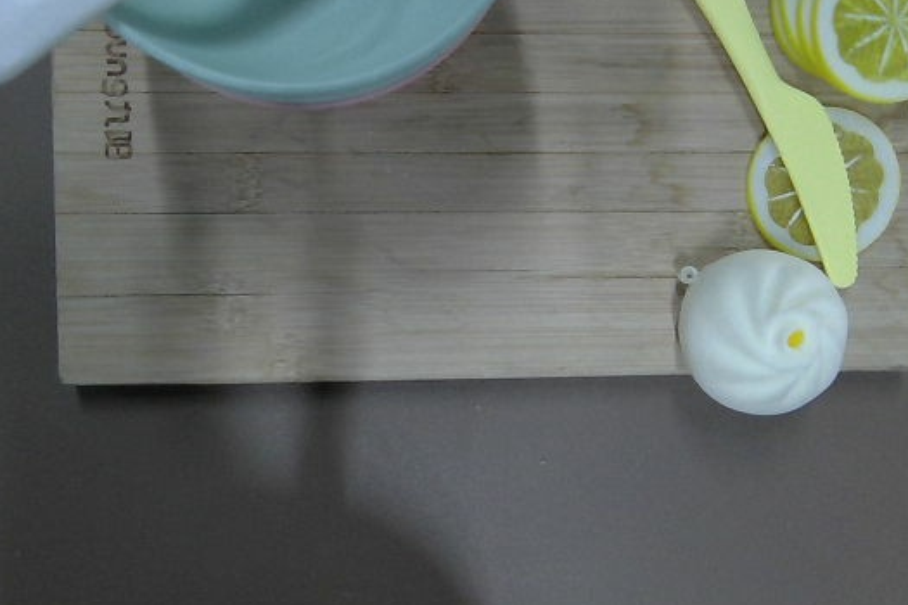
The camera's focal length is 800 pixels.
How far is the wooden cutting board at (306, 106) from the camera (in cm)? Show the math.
Actual span ≈ 26.0 cm
Edges: (53, 112), (745, 98)
Span in the image = √((745 − 53)² + (112 − 98)²) = 692 px
Depth = focal length × actual span / span in the image = 800 × 26.0 / 692 = 30.1 cm
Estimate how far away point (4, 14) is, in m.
0.184
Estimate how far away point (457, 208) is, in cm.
30.2
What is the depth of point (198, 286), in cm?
29.9
